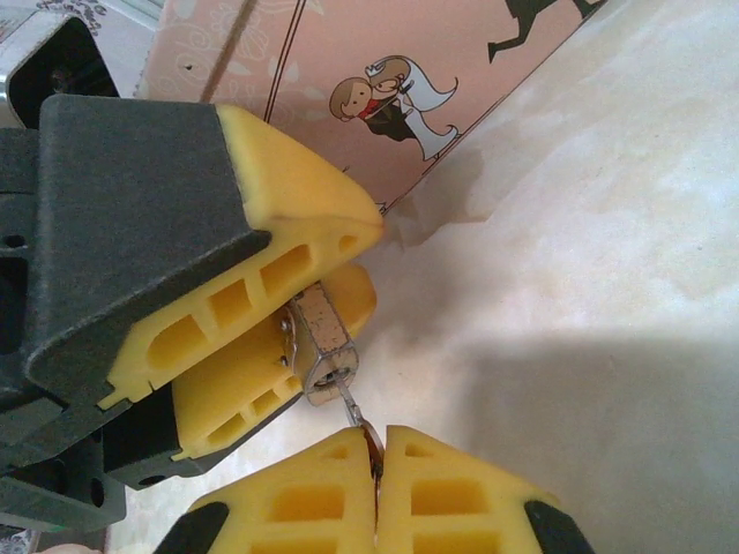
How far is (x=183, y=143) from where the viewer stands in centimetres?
8.3

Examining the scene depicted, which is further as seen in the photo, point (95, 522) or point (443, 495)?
point (95, 522)

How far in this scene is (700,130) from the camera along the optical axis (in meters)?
0.08

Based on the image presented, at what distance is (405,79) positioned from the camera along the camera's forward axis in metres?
0.12

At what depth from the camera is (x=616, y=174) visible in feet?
0.30

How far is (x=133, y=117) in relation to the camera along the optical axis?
0.09 m

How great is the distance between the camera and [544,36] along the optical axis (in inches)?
4.48

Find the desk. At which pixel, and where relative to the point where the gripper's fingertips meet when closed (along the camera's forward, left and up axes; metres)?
[601,290], offset (-0.005, -0.044, 0.034)

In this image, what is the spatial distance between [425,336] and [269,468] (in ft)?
0.21

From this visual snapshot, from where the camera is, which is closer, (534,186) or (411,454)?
(411,454)

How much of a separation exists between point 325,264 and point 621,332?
0.189 feet

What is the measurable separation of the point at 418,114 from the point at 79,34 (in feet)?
0.34

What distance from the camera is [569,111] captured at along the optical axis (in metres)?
0.11

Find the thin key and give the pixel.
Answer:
(355, 411)

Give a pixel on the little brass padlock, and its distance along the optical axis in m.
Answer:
(321, 339), 0.091 m

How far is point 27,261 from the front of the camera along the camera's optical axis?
0.07m

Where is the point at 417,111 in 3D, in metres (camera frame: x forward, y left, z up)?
(0.127, -0.013, 0.048)

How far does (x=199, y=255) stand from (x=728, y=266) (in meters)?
0.08

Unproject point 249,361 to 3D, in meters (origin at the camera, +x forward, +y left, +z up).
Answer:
(0.108, 0.029, -0.019)

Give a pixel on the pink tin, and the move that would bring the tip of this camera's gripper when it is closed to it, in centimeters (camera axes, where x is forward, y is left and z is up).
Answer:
(348, 69), offset (2.0, 0.6, 8.8)
